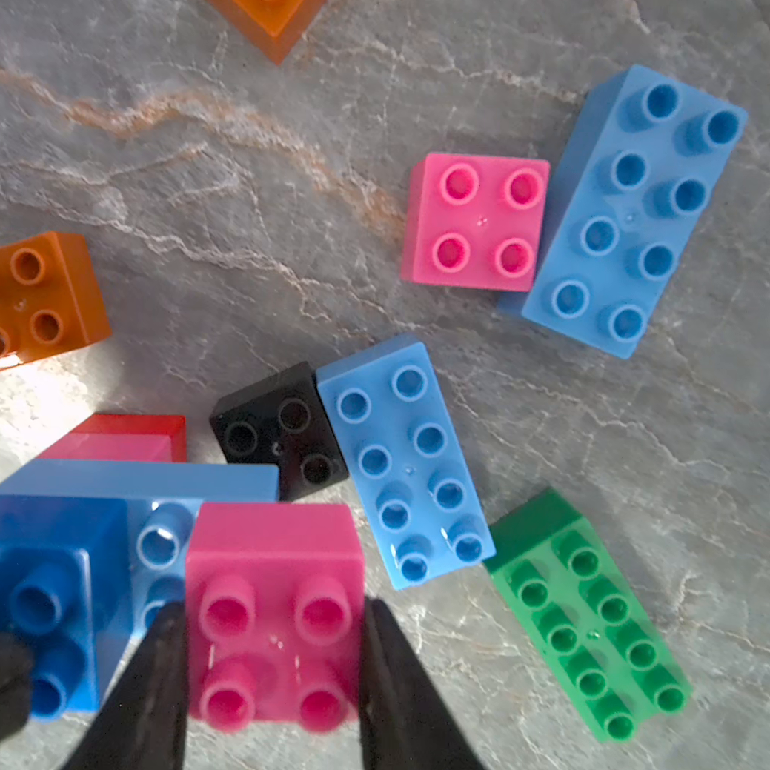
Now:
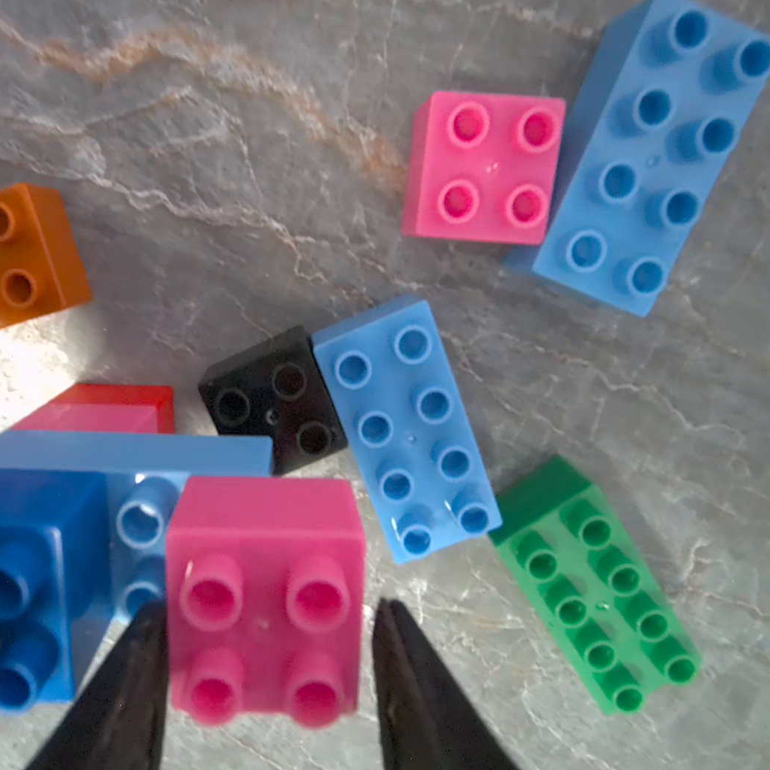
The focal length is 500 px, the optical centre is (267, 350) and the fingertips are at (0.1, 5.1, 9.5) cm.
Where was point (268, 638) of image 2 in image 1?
[277, 651]
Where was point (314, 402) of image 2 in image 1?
[318, 434]
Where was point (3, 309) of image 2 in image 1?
[31, 345]
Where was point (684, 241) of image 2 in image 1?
[663, 290]
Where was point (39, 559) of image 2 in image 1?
[70, 578]
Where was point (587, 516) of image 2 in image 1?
[576, 547]
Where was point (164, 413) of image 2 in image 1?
[177, 443]
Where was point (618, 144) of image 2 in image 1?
[598, 201]
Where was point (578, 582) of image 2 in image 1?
[569, 610]
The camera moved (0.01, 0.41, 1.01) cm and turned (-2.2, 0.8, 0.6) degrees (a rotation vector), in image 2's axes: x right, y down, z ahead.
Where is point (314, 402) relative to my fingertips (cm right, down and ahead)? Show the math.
In image 1: (318, 434)
Lens distortion: small, but non-square pixels can throw off triangulation
Depth ~ 13.3 cm
Right of the camera = (x - centre x) * depth / focal length = (314 - 267) * 13.3 / 500 = 1.3 cm
Down from the camera = (y - centre y) * depth / focal length = (402 - 350) * 13.3 / 500 = 1.4 cm
From the fingertips = (right, down, depth) - fingertips = (1.3, 1.4, 13.3) - (0.1, 5.1, 9.5) = (1.2, -3.7, 3.8) cm
Between the fingers? no
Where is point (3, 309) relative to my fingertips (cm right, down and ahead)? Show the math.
In image 1: (31, 345)
Lens distortion: small
With the camera's turn undone = (31, 345) rotated by (2.2, -0.8, -0.6) degrees = (22, 328)
Disparity in x = 22 - 3 = 19 px
Pixels from centre = 22 - 267 = -245 px
Depth = (focal length * move right - pixels from centre * move ahead) / disparity = (500 * 0.01 - (-245) * 1.01) / 19 = (5 - (-247.45)) / 19 = 252.45 / 19 = 13.3 cm
Right of the camera = (x - centre x) * depth / focal length = (3 - 267) * 13.3 / 500 = -7.0 cm
Down from the camera = (y - centre y) * depth / focal length = (309 - 350) * 13.3 / 500 = -1.1 cm
From the fingertips = (right, down, depth) - fingertips = (-7.0, -1.1, 13.3) - (0.1, 5.1, 9.5) = (-7.1, -6.2, 3.8) cm
Between the fingers? no
